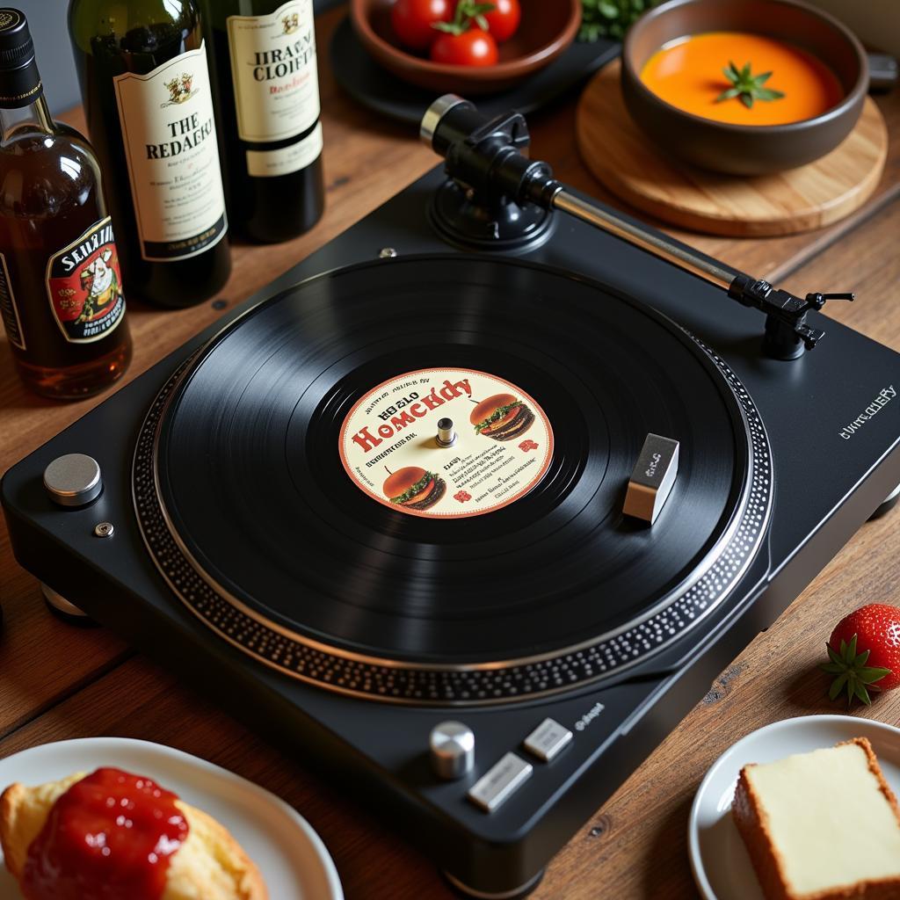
1. Bigger object, the wooden serving tray or the record label seen at 433,467? answer pls
Answer in JSON.
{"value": "wooden serving tray"}
2. From end to end, how long is the red tomato seen at 465,48? In mm, please. Answer in JSON.
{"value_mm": 42}
3. What is the maximum extent of the tonearm? In mm, please. Answer in JSON.
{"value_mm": 252}
4. I'm wondering whether the tonearm is less wide than 45 millimetres. Answer in JSON.
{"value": true}
